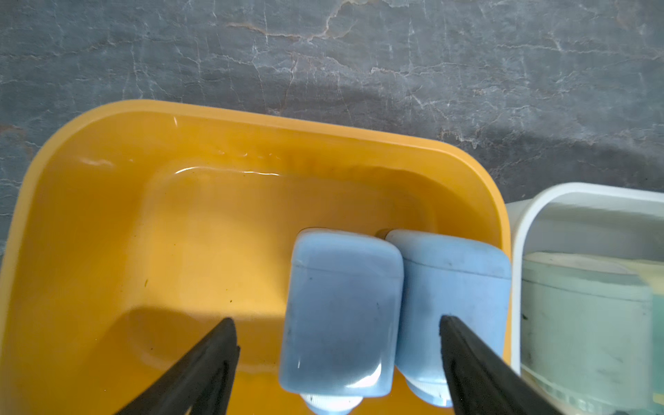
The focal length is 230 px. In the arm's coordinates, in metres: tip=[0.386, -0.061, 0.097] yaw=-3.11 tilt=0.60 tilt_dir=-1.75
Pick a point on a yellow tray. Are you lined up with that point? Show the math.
Yellow tray: at (216, 118)
Where the gripper would land, going straight down: (333, 328)
Gap right in the picture ≈ -0.056 m
Gap up in the picture ≈ 0.091 m
Picture right, in the arm's axes = (cos(yaw), sin(yaw)) = (cos(-3.11), sin(-3.11)) = (-1.000, -0.032)
Picture up, in the arm's axes = (-sin(yaw), cos(yaw)) = (0.032, -1.000)
Move = gap right × picture right + gap up × picture up = -0.056 × (-1.000, -0.032) + 0.091 × (0.032, -1.000) = (0.059, -0.089) m
Target = tip + move = (0.386, -0.061) + (0.059, -0.089) = (0.445, -0.150) m
Length of the move = √(0.059² + (-0.089)²) = 0.107 m
Lined up (within 0.02 m)? 0.107 ≥ 0.02, so no
